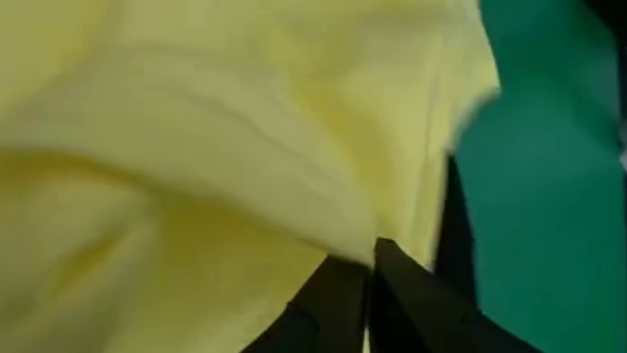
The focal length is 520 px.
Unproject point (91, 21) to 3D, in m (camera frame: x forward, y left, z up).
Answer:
(0.140, 0.061, 0.043)

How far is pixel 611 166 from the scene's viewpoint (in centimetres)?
31.2

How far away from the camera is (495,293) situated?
0.716 ft

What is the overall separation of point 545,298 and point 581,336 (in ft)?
0.107

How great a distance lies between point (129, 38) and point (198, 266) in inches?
2.57

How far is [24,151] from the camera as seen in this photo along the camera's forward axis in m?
0.121

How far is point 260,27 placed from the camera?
0.535 feet

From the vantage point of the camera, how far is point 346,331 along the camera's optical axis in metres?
0.066

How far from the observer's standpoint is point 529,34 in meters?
0.291

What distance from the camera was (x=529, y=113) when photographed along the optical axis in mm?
270

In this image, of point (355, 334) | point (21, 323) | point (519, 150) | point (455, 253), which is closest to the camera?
point (355, 334)

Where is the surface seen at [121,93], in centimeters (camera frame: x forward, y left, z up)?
(13.2, 5.0, 2.2)

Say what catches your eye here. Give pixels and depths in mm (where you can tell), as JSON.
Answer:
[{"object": "yellow cloth", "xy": [105, 121], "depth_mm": 128}, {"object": "yellow garment", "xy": [328, 224]}]

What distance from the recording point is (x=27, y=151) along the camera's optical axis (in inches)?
4.78

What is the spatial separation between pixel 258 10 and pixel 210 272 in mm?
85

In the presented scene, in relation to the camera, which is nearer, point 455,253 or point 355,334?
point 355,334

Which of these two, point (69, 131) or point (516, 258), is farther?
point (516, 258)

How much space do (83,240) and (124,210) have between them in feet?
0.039
